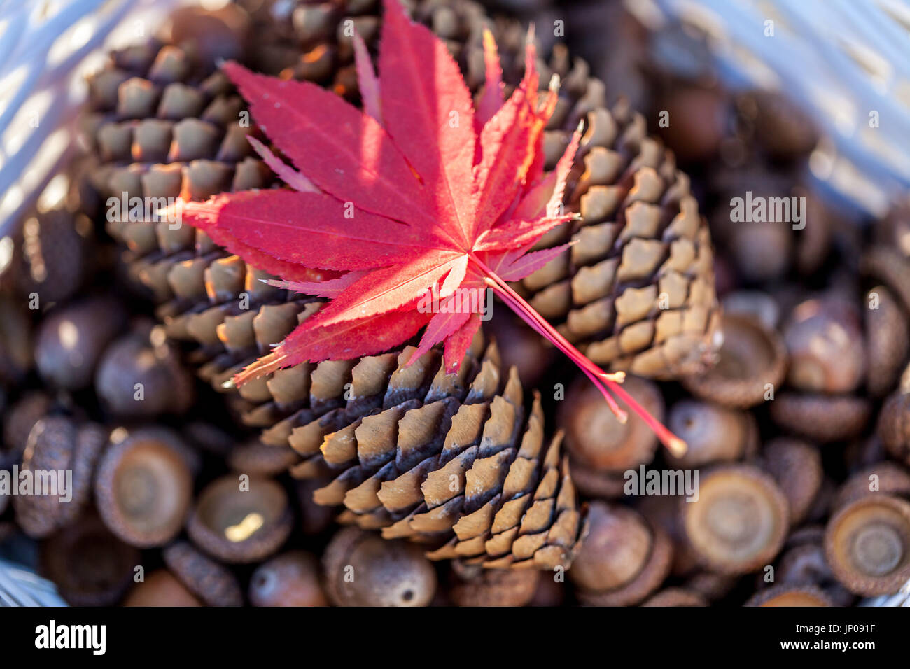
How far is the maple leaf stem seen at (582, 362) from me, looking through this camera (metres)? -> Maybe 0.143 m.
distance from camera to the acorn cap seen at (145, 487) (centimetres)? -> Its depth is about 17.2 cm.
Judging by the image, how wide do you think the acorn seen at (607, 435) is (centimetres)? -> 1.9 cm
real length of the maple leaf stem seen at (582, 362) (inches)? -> I make the maple leaf stem seen at (582, 362) about 1.4 in.
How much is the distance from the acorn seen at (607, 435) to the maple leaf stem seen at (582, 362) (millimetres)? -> Looks like 35 mm.
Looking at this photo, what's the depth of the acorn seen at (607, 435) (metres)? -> I'd estimate 0.175 m.
